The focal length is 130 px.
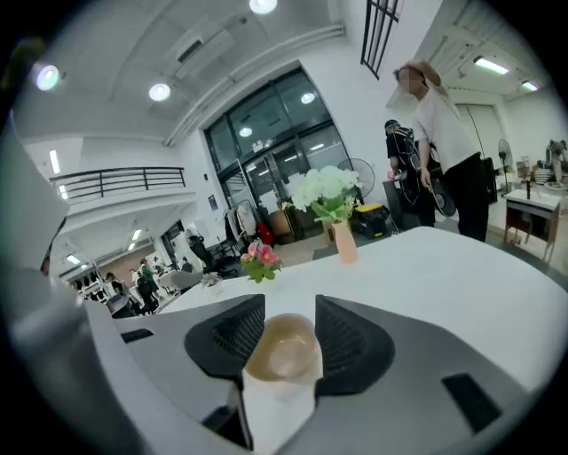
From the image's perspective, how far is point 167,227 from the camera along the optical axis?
196.66 inches

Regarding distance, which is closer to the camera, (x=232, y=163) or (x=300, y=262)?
(x=300, y=262)

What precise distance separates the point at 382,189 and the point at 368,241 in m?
1.294

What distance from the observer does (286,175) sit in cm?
331.3

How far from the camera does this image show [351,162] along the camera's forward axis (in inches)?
99.93

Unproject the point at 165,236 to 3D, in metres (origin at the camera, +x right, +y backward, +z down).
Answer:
(-6.447, -5.644, 0.290)

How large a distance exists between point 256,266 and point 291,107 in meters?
4.131

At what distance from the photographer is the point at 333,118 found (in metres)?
2.467

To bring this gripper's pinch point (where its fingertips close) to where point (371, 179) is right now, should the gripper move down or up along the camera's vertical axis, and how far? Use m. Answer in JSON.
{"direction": "up", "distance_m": 1.118}

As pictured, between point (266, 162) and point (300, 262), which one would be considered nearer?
point (300, 262)

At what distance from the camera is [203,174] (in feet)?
12.181

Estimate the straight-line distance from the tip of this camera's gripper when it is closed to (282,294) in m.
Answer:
0.310

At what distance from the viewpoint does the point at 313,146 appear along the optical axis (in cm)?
293.1

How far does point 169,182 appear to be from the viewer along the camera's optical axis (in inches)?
135.30

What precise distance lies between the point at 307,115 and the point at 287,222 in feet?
9.462

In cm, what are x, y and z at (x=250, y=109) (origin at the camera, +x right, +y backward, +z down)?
(-110.2, -309.7, -357.4)

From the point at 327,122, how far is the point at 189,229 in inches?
202.57

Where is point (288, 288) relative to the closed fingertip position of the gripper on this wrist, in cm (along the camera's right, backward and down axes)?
(0.9, -29.6, 12.5)

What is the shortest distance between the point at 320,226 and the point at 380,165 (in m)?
1.984

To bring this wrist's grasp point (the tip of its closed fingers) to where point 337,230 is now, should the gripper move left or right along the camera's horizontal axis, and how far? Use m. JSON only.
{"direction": "right", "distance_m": 0.153}

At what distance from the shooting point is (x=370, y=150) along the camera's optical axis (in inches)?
92.13

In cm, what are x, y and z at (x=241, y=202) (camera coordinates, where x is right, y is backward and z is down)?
(-127.2, -354.7, -79.9)

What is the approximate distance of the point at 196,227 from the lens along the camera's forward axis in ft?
13.046

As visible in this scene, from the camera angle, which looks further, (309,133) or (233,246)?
(233,246)

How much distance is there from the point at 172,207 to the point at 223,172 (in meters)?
2.092
